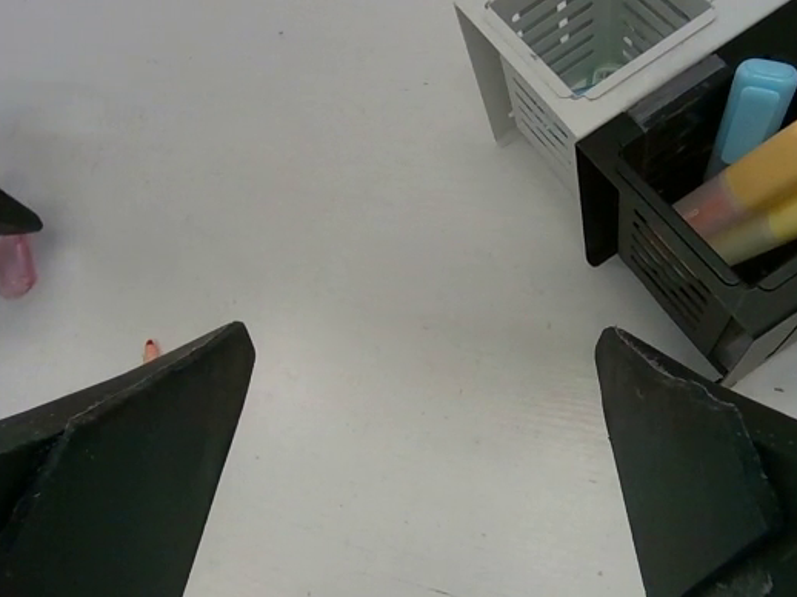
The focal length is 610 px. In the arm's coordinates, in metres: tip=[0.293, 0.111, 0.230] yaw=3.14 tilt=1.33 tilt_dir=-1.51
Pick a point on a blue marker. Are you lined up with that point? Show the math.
Blue marker: pixel (763, 86)
Where the gripper would land if it went straight down: (534, 459)
Error right in the picture ≈ 0.116 m
Error up in the picture ≈ 0.119 m
Picture right, in the arm's axes = (cos(yaw), sin(yaw)) = (cos(3.14), sin(3.14)) = (-1.000, 0.002)
Picture up, in the arm's axes = (-sin(yaw), cos(yaw)) = (-0.002, -1.000)
Move = error right × picture right + error up × picture up = 0.116 × (-1.000, 0.002) + 0.119 × (-0.002, -1.000) = (-0.116, -0.119) m
New position = tip + move = (0.293, 0.111) + (-0.116, -0.119) = (0.177, -0.008) m
Length of the move = √((-0.116)² + (-0.119)²) = 0.166 m
Lined up (within 0.02 m)? 0.166 ≥ 0.02, so no
